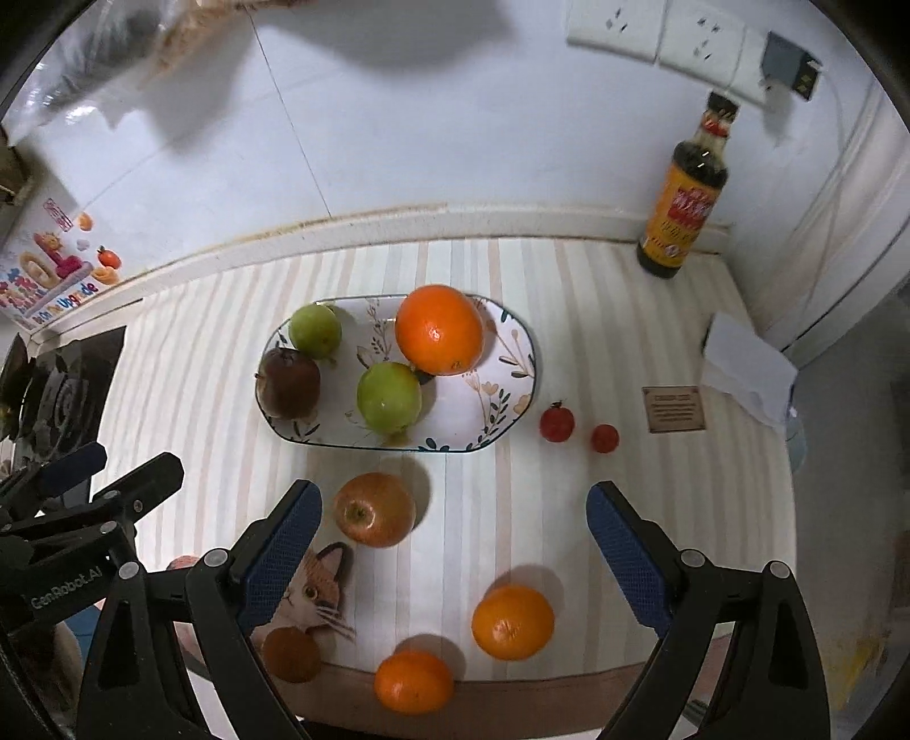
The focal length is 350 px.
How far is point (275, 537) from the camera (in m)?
0.076
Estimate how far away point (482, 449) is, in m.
0.306
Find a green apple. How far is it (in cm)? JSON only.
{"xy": [390, 398], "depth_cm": 27.2}
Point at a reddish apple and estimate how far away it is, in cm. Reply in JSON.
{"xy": [374, 510], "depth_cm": 23.6}
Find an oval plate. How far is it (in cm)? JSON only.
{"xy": [512, 399], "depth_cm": 30.3}
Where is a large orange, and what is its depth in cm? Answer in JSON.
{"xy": [439, 331], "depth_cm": 27.2}
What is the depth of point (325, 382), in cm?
33.5
